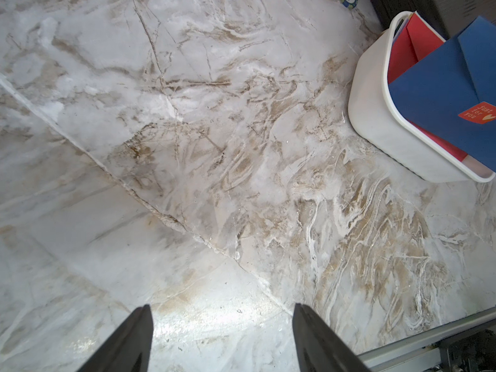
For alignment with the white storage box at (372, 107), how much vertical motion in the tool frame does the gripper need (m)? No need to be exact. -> up: 0.06 metres
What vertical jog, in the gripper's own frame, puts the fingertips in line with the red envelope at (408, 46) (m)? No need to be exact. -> up: 0.13 metres
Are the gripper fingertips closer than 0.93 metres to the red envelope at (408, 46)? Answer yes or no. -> yes
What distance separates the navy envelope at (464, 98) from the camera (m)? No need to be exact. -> 0.26 metres
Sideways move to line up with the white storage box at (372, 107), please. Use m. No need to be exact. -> right: 0.19 metres
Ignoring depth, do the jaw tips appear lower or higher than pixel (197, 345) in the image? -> higher
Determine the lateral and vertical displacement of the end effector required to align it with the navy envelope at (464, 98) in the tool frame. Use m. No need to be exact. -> right: 0.29 metres, then up: 0.07 metres
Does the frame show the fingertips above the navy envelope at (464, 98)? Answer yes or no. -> no
